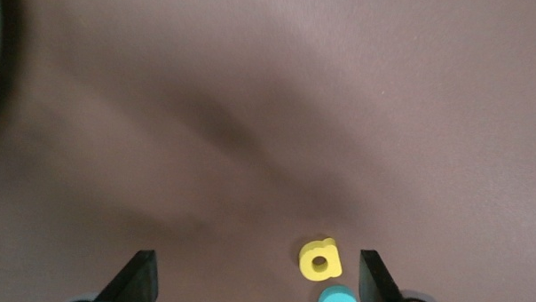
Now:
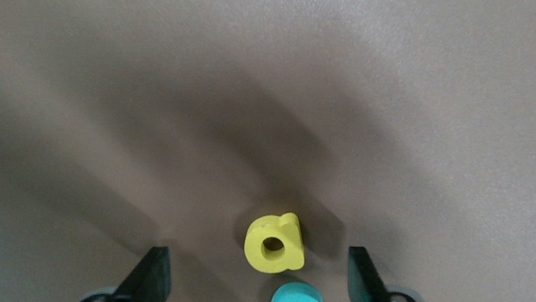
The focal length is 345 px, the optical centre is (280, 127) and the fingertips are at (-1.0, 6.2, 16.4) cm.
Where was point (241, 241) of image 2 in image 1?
[297, 261]
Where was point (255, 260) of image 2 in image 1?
[307, 273]
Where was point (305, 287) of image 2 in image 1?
[343, 288]
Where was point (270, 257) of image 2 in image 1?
[318, 270]
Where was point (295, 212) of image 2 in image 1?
[332, 236]
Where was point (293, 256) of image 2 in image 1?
[334, 267]
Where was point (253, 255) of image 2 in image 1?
[306, 270]
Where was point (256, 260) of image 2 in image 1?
[309, 273]
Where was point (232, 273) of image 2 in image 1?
[292, 283]
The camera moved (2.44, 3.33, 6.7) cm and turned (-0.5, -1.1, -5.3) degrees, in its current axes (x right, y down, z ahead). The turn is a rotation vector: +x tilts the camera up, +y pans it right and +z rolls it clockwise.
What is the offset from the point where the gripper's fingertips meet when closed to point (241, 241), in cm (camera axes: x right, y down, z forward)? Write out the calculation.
In image 1: (297, 261)
Lens distortion: small
Without the rotation = (297, 261) rotated by (0.5, 1.1, 5.3) degrees = (291, 259)
Shift in x = 291 - 241 = 50 px
Pixels from centre = 291 - 280 = 11 px
Depth = (focal length * move right - pixels from centre * move ahead) / shift = (345 * 2.44 - 11 * 6.7) / 50 = (841.8 - 73.7) / 50 = 768.1 / 50 = 15.4 cm
Right of the camera = (x - centre x) * depth / focal length = (241 - 280) * 15.4 / 345 = -1.7 cm
Down from the camera = (y - centre y) * depth / focal length = (241 - 127) * 15.4 / 345 = 5.1 cm
Offset = (right, down, depth) - fingertips = (-1.7, 5.1, 15.4) - (-1.0, 6.2, 16.4) = (-0.7, -1.1, -1.0) cm
Would the fingertips close on that exact spot? maybe
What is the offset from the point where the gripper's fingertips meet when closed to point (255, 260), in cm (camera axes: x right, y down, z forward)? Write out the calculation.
In image 1: (307, 273)
Lens distortion: small
Without the rotation = (307, 273) rotated by (0.5, 1.1, 5.3) degrees = (300, 272)
Shift in x = 300 - 255 = 45 px
Pixels from centre = 300 - 280 = 20 px
Depth = (focal length * move right - pixels from centre * move ahead) / shift = (345 * 2.44 - 20 * 6.7) / 45 = (841.8 - 134) / 45 = 707.8 / 45 = 15.7 cm
Right of the camera = (x - centre x) * depth / focal length = (255 - 280) * 15.7 / 345 = -1.1 cm
Down from the camera = (y - centre y) * depth / focal length = (260 - 127) * 15.7 / 345 = 6.1 cm
Offset = (right, down, depth) - fingertips = (-1.1, 6.1, 15.7) - (-1.0, 6.2, 16.4) = (-0.1, -0.1, -0.7) cm
Would the fingertips close on that exact spot? yes
